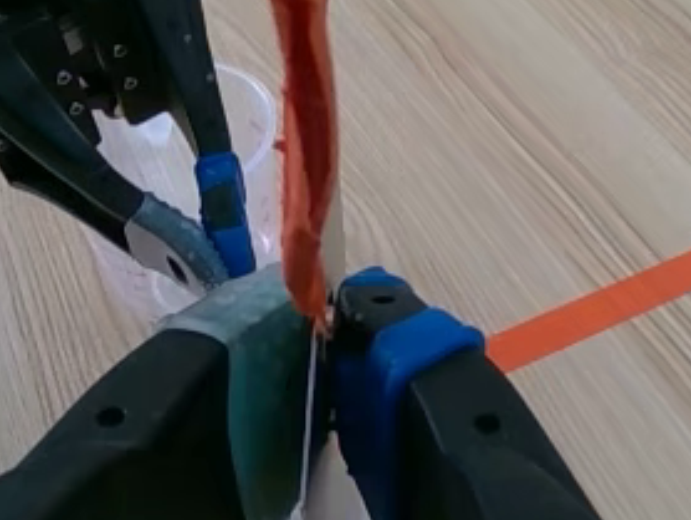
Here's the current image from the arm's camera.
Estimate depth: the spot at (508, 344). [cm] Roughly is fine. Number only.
42
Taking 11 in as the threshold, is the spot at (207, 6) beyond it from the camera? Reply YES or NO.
YES
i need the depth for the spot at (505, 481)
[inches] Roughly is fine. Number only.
3
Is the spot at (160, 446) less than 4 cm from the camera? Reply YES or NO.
NO
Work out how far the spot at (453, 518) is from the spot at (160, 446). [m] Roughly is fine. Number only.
0.03
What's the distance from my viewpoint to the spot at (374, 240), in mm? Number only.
467
